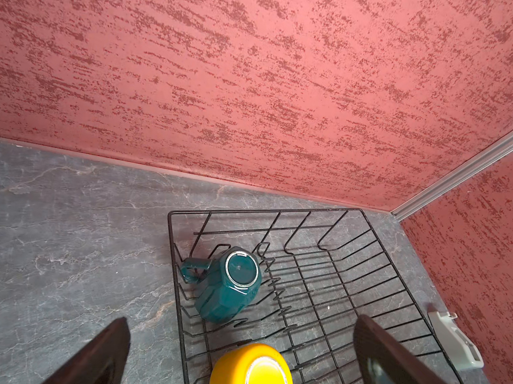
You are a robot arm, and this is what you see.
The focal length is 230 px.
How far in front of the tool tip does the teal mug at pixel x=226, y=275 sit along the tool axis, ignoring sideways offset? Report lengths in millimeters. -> 155 mm.
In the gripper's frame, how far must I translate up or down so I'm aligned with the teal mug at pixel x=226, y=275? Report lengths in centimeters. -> You'd move 12.5 cm down.
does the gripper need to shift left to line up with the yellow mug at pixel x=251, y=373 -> no
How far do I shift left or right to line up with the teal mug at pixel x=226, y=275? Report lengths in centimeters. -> I'd say 1.8 cm left.
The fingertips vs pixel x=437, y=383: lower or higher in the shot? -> In the shot, the fingertips appear higher than pixel x=437, y=383.
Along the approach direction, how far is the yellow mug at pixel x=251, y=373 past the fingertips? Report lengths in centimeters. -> I'd say 8.1 cm.
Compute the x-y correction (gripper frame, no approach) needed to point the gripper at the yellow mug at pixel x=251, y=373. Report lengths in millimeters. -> Move 11 mm right and 187 mm down.
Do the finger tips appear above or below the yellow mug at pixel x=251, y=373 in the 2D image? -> The finger tips appear above the yellow mug at pixel x=251, y=373 in the 2D image.
